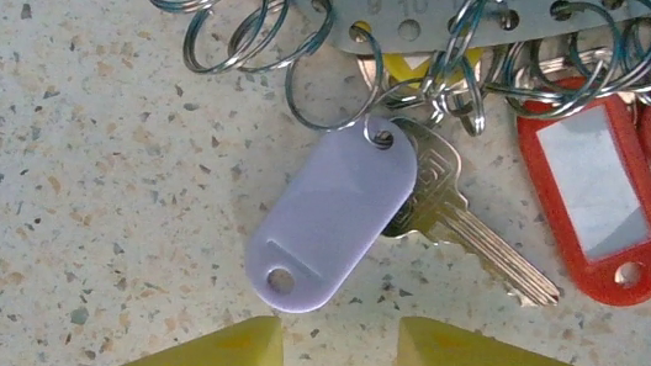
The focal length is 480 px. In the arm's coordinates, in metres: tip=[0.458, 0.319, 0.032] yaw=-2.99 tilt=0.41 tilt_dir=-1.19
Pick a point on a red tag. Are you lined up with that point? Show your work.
Red tag: at (596, 192)
Spot straight below the gripper: (346, 309)
Gap right in the image ≈ 0.053 m
Gap up in the image ≈ 0.026 m
Image right, in the arm's axes = (cos(yaw), sin(yaw)) = (cos(-2.99), sin(-2.99)) = (-0.989, -0.151)
Image up, in the arm's axes = (-sin(yaw), cos(yaw)) = (0.151, -0.989)
Move = gap right · image right + gap up · image up = 0.053 · (-0.989, -0.151) + 0.026 · (0.151, -0.989) = (-0.048, -0.034) m
Goal = tip + move = (0.458, 0.319) + (-0.048, -0.034) = (0.410, 0.285) m
Distance to move = √((-0.048)² + (-0.034)²) = 0.059 m
Lined up (within 0.02 m)? 0.059 ≥ 0.02, so no
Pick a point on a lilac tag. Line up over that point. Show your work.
Lilac tag: at (331, 217)
Spot straight below the gripper: (346, 309)
Gap right in the image ≈ -0.003 m
Gap up in the image ≈ 0.021 m
Image right, in the arm's axes = (cos(yaw), sin(yaw)) = (cos(-2.99), sin(-2.99)) = (-0.989, -0.151)
Image up, in the arm's axes = (-sin(yaw), cos(yaw)) = (0.151, -0.989)
Move = gap right · image right + gap up · image up = -0.003 · (-0.989, -0.151) + 0.021 · (0.151, -0.989) = (0.006, -0.020) m
Goal = tip + move = (0.458, 0.319) + (0.006, -0.020) = (0.464, 0.299) m
Distance to move = √(0.006² + (-0.020)²) = 0.021 m
Lined up before moving (within 0.02 m)? 0.021 ≥ 0.02, so no
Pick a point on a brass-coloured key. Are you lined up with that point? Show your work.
Brass-coloured key: at (466, 229)
Spot straight below the gripper: (346, 309)
Gap right in the image ≈ 0.027 m
Gap up in the image ≈ 0.018 m
Image right, in the arm's axes = (cos(yaw), sin(yaw)) = (cos(-2.99), sin(-2.99)) = (-0.989, -0.151)
Image up, in the arm's axes = (-sin(yaw), cos(yaw)) = (0.151, -0.989)
Move = gap right · image right + gap up · image up = 0.027 · (-0.989, -0.151) + 0.018 · (0.151, -0.989) = (-0.024, -0.022) m
Goal = tip + move = (0.458, 0.319) + (-0.024, -0.022) = (0.434, 0.297) m
Distance to move = √((-0.024)² + (-0.022)²) = 0.033 m
Lined up (within 0.02 m)? 0.033 ≥ 0.02, so no
